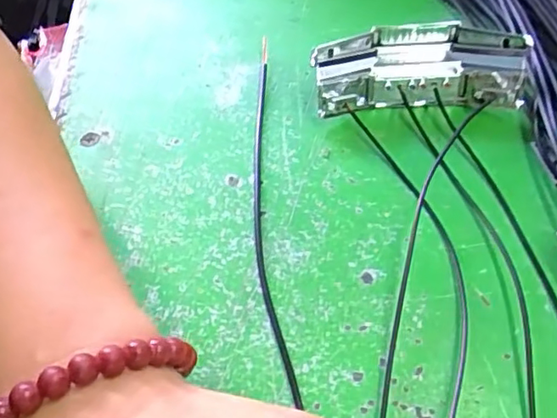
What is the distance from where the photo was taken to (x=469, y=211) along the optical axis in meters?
0.249

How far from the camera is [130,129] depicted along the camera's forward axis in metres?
0.294

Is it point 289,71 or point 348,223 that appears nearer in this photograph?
point 348,223

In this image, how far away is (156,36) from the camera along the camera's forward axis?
0.342 metres

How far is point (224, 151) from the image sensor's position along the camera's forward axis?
11.15 inches

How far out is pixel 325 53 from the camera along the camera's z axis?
0.927ft

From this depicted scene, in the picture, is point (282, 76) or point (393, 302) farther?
point (282, 76)

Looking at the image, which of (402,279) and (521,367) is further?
(402,279)

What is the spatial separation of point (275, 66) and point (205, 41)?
5.0 cm

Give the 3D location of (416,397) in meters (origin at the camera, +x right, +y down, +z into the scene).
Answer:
(0.048, 0.065, 0.206)

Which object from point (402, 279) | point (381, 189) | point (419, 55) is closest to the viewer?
point (402, 279)

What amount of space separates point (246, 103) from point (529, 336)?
0.170m

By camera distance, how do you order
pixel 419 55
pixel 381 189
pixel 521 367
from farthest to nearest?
pixel 419 55, pixel 381 189, pixel 521 367

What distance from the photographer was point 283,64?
31.6cm

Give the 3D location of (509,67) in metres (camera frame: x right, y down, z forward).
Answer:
(0.108, -0.066, 0.277)

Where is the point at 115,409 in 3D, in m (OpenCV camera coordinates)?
(-0.042, 0.052, 0.153)

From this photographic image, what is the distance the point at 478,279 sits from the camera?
23.3 centimetres

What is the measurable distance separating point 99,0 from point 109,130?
0.399 ft

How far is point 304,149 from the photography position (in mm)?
279

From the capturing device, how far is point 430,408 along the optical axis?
0.667 ft

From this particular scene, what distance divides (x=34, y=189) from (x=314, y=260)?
0.109 metres

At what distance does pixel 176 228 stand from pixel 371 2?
0.192 meters
